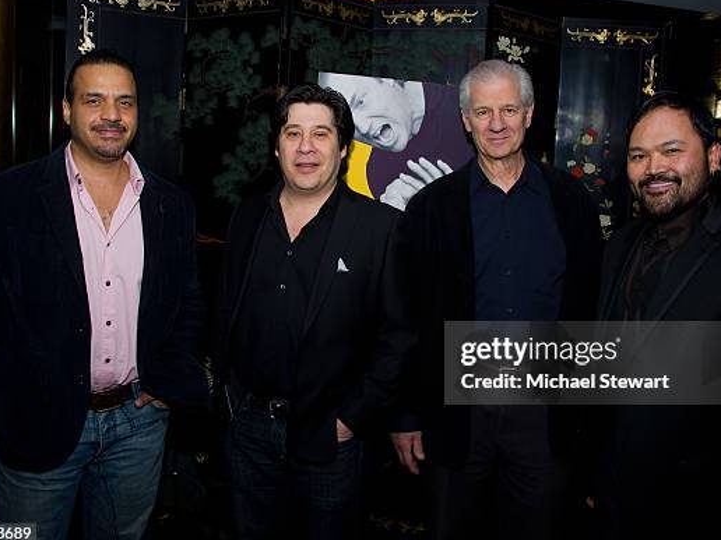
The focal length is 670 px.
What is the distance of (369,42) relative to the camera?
3.92m

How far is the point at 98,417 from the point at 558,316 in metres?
1.58

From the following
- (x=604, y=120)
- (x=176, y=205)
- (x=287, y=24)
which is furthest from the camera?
(x=604, y=120)

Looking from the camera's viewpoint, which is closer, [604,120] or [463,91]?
[463,91]

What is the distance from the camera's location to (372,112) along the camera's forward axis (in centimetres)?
335

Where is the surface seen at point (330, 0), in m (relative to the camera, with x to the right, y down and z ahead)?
(-0.16, -1.47, 3.63)

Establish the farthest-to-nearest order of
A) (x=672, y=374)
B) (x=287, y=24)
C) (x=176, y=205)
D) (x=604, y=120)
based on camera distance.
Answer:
(x=604, y=120) > (x=287, y=24) > (x=176, y=205) > (x=672, y=374)

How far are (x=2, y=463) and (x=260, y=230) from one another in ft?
3.64

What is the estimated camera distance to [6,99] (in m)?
3.39

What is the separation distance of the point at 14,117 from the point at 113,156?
164cm

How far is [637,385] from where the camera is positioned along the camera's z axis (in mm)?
1952

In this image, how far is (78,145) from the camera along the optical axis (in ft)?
7.20

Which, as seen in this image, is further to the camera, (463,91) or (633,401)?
(463,91)

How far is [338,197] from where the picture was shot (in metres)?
2.28

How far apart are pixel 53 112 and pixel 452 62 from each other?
2.24 m

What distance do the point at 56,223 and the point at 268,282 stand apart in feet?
2.22

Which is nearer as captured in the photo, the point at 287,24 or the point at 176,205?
the point at 176,205

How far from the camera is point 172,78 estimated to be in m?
3.74

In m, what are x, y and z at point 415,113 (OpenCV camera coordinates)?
(0.29, -0.81, 3.44)

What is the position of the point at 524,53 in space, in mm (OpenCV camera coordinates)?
(983, -1296, 3970)

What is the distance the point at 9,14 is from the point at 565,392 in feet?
10.5

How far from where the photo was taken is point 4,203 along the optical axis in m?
2.03

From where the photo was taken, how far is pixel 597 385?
216 cm
